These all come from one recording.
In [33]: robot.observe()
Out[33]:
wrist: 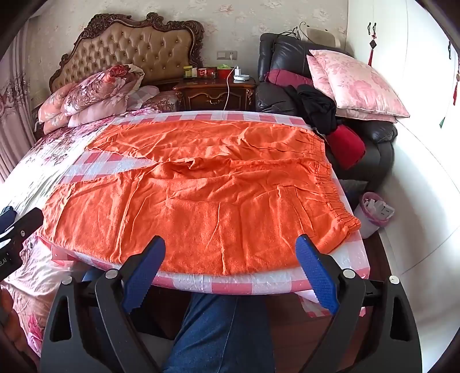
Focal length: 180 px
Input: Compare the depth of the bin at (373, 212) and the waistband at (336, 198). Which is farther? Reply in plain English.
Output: Of the two, the bin at (373, 212) and the waistband at (336, 198), the farther is the bin.
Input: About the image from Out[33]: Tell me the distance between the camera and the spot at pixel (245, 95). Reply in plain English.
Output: The depth of the spot at pixel (245, 95) is 111 centimetres.
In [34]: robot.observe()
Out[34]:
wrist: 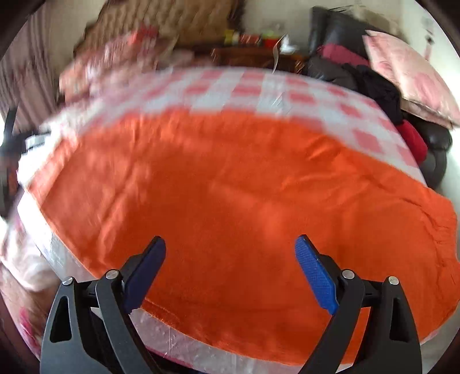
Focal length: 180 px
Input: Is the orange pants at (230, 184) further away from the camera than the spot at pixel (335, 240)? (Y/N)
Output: Y.
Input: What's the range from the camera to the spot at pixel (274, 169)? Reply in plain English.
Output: The range from the camera to the spot at pixel (274, 169) is 18 centimetres.
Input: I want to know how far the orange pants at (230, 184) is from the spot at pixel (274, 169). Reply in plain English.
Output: Measured point to point, the orange pants at (230, 184) and the spot at pixel (274, 169) are 5 centimetres apart.
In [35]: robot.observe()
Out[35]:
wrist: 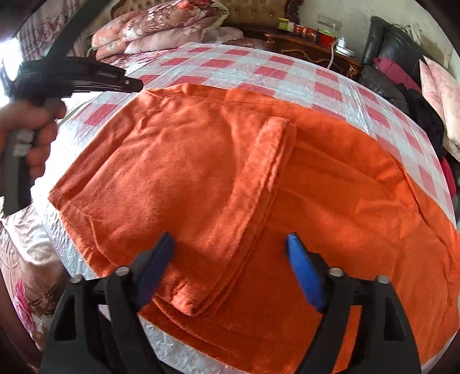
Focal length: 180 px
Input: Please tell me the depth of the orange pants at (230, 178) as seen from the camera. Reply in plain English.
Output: The depth of the orange pants at (230, 178) is 14 centimetres.
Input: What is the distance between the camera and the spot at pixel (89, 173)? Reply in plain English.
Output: Along the camera's viewing axis, the spot at pixel (89, 173) is 14 centimetres out.
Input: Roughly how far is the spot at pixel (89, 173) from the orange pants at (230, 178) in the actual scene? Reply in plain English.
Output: The vector from the spot at pixel (89, 173) to the orange pants at (230, 178) has a length of 15 centimetres.
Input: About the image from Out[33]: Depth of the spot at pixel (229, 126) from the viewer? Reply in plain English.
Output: Measured from the camera, the spot at pixel (229, 126) is 52 centimetres away.
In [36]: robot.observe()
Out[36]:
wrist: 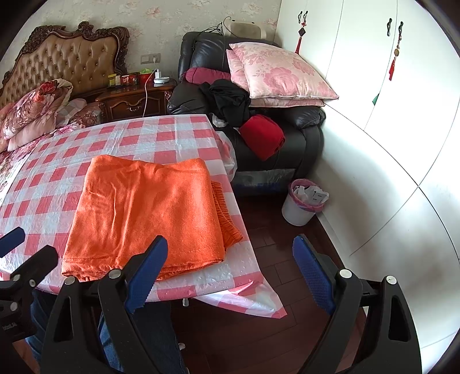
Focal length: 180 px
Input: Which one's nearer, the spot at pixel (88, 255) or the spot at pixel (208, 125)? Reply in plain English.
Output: From the camera's viewpoint, the closer of the spot at pixel (88, 255) and the spot at pixel (208, 125) is the spot at pixel (88, 255).
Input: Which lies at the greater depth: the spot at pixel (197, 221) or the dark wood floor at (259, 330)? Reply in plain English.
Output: In terms of distance to the camera, between the spot at pixel (197, 221) and the dark wood floor at (259, 330) the larger belongs to the dark wood floor at (259, 330).
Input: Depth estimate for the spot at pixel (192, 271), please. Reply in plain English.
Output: From the lens, the spot at pixel (192, 271) is about 23 centimetres away.
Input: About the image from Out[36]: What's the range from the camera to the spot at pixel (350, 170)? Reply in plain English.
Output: The camera depth at the spot at pixel (350, 170) is 80 centimetres.
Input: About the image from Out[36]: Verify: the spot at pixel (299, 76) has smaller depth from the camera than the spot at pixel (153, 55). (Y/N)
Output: Y.
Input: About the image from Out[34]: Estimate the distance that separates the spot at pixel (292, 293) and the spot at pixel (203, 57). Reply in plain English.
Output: The Euclidean distance from the spot at pixel (292, 293) to the spot at pixel (203, 57) measures 150 centimetres.
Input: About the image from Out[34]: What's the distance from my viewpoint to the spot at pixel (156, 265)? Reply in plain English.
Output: The spot at pixel (156, 265) lies at roughly 9 centimetres from the camera.
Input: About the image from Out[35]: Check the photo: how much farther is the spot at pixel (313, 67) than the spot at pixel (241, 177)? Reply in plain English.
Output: The spot at pixel (313, 67) is more remote from the camera than the spot at pixel (241, 177) by 19 centimetres.
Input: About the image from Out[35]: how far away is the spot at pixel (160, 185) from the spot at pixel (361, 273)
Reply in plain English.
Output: In the real scene, the spot at pixel (361, 273) and the spot at pixel (160, 185) are separated by 17 centimetres, point to point.
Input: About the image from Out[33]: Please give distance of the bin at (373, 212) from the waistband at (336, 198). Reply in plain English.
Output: The direct distance between the bin at (373, 212) and the waistband at (336, 198) works out to 71 centimetres.
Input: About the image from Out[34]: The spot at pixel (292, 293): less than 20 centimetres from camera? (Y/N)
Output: Y.
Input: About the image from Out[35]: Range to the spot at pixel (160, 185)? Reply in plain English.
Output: The spot at pixel (160, 185) lies at roughly 14 centimetres from the camera.
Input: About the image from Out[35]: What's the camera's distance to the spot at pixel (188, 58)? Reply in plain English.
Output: In camera coordinates, the spot at pixel (188, 58) has a depth of 33 centimetres.
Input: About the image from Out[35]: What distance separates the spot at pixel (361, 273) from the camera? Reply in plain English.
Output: The picture puts the spot at pixel (361, 273) at a depth of 10 centimetres.
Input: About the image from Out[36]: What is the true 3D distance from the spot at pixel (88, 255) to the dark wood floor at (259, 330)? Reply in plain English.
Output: The segment joining the spot at pixel (88, 255) and the dark wood floor at (259, 330) has a length of 78 centimetres.
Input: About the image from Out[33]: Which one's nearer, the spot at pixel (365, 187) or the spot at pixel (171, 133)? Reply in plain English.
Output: In the comparison between the spot at pixel (365, 187) and the spot at pixel (171, 133), the closer to the camera is the spot at pixel (171, 133).
